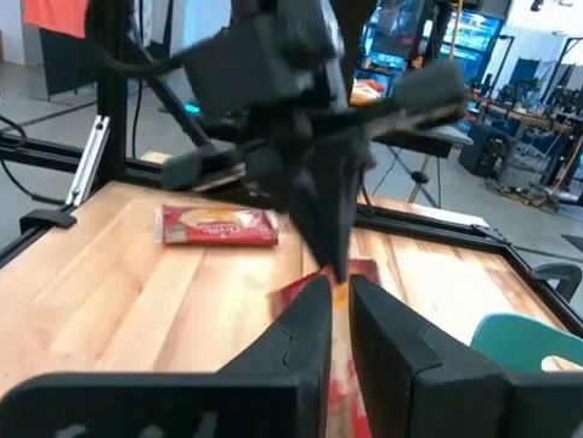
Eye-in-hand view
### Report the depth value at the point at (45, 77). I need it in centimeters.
359.0 centimeters from the camera.

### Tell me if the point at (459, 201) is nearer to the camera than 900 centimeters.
Yes

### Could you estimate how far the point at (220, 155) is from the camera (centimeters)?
24.5 centimeters from the camera.

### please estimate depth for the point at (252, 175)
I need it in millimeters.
219 millimeters or so.

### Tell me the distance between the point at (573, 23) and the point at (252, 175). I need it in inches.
Somewhere around 216.3 inches.

